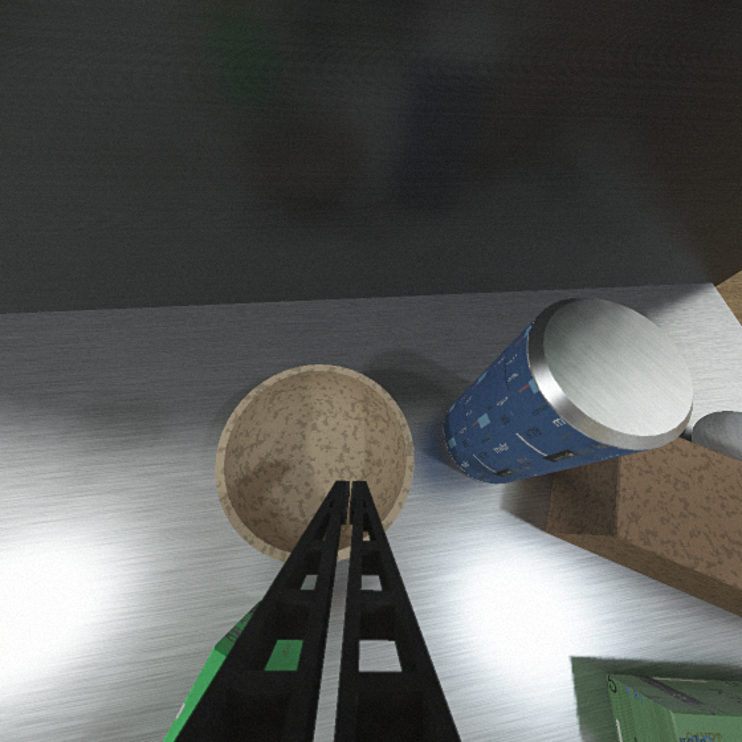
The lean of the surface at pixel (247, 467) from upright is 28 deg.
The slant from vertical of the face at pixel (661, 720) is 0 deg.
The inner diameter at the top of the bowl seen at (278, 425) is 10 centimeters.
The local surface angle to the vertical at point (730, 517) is 90 deg.
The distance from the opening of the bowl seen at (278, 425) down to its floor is 4 centimeters.
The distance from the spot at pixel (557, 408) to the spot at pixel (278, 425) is 16 centimeters.
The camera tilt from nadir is 25 deg.
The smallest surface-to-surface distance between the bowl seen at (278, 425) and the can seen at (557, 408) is 3 centimeters.
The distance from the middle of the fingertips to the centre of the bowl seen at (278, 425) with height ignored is 3 centimeters.
